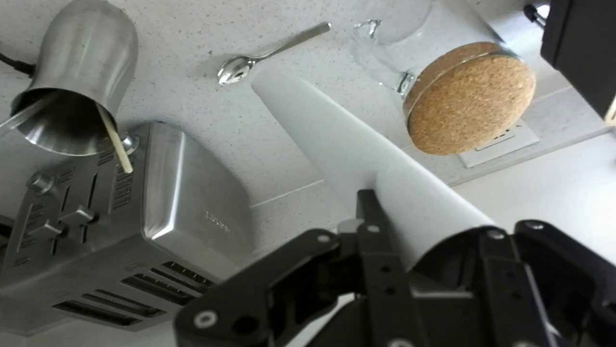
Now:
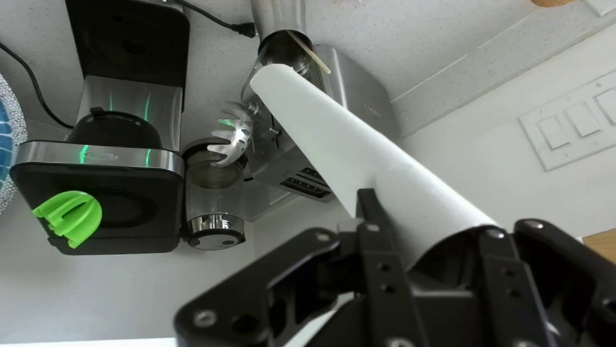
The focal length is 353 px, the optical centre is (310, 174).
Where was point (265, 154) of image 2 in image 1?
[31, 262]
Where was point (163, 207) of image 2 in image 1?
out of view
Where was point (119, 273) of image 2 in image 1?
out of view
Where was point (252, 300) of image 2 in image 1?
on the gripper
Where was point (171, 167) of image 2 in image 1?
out of view
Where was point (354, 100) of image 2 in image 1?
[191, 206]
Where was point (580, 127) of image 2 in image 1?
hidden
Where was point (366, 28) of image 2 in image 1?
[229, 118]
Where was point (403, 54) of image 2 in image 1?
[271, 157]
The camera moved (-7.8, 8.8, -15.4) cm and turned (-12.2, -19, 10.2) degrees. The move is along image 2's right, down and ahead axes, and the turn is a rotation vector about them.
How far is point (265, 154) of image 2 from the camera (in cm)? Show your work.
Match in image 1: (31, 262)
Lens distortion: small
With the camera's turn undone = (31, 262) rotated by (12.2, 19, -10.2) degrees = (201, 206)
Disparity in x = 201 - 265 = -64 px
Pixels from centre = 201 - 310 = -109 px
Depth = (focal length * move right - pixels from centre * move ahead) / disparity = (353 * (-7.8) - (-109) * (-15.4)) / (-64) = (-2753.4 - 1678.6) / (-64) = -4432 / (-64) = 69.2 cm
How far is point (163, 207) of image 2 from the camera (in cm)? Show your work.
Match in image 1: out of view, so can't triangulate
Depth ≈ 47.0 cm
